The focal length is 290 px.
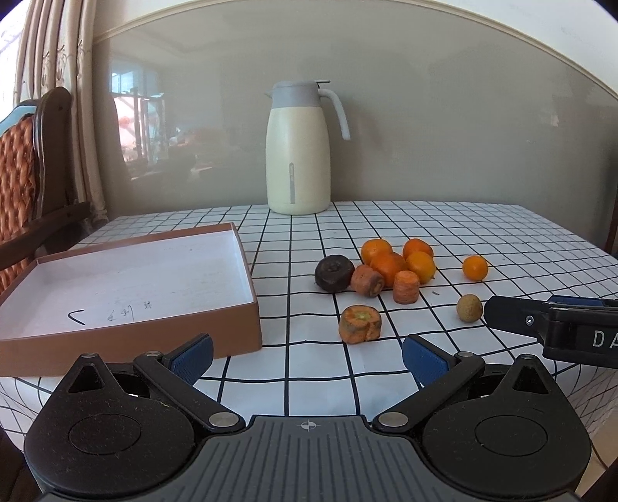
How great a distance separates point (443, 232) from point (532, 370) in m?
0.441

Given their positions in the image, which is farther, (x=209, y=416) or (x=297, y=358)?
(x=297, y=358)

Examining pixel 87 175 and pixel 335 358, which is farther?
pixel 87 175

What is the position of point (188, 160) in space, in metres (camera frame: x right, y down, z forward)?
(-0.295, -0.261, 0.630)

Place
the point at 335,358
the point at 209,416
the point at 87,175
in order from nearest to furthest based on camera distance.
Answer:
the point at 209,416 → the point at 335,358 → the point at 87,175

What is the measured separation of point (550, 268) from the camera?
33.2 cm

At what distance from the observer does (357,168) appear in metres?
0.656

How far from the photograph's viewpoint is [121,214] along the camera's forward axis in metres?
0.672

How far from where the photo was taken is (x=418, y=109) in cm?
59.5

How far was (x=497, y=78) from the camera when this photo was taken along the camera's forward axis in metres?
0.542

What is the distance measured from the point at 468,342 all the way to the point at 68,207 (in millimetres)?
798

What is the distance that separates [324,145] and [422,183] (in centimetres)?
29.4

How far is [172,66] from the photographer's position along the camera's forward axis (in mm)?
524

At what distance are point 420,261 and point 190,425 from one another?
0.970 ft

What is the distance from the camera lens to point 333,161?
647 mm

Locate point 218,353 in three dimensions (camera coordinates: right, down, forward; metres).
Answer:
(-0.072, 0.068, 0.212)

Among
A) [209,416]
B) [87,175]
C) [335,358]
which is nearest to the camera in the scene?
[209,416]

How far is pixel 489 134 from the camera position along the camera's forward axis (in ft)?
2.013

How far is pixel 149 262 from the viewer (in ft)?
1.179

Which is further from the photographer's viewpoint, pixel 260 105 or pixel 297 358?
pixel 260 105

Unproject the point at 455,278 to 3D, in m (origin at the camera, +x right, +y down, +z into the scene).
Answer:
(0.179, 0.015, 0.323)

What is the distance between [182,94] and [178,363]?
69.7 cm

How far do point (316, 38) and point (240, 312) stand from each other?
65.0 centimetres
